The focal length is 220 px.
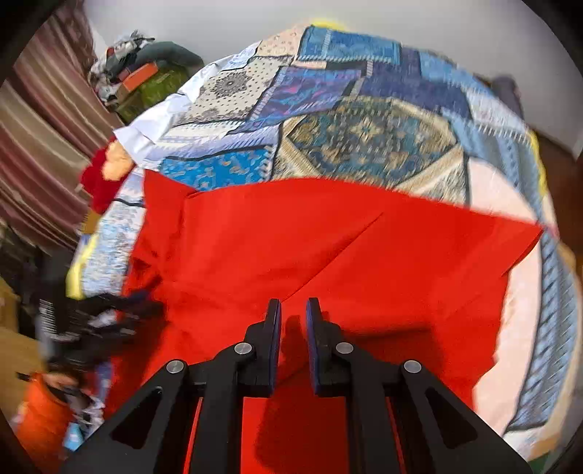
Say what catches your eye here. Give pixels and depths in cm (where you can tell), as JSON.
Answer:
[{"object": "red garment", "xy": [292, 237]}, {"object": "blue patterned bedcover", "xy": [364, 109], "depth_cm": 23.6}, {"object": "striped curtain", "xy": [44, 128]}]

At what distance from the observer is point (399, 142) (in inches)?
8.44

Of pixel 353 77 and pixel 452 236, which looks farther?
pixel 353 77

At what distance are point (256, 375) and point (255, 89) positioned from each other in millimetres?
541

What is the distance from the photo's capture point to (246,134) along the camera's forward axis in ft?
1.07

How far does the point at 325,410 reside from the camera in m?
0.12

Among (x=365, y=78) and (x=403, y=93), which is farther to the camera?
(x=365, y=78)

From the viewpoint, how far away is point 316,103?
0.953 ft

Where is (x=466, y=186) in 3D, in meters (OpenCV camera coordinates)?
(0.183, -0.064, 0.180)

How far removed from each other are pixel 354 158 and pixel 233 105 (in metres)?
0.35

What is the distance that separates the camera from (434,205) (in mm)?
172

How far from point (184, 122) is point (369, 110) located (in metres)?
0.44

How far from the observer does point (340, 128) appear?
24.1cm

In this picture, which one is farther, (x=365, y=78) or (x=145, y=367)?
(x=365, y=78)

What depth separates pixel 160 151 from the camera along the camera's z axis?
0.41 meters

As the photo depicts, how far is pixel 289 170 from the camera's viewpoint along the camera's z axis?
26.9cm

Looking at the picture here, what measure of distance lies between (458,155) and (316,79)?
377 mm

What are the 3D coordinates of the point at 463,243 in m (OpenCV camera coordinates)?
(0.145, -0.003, 0.151)
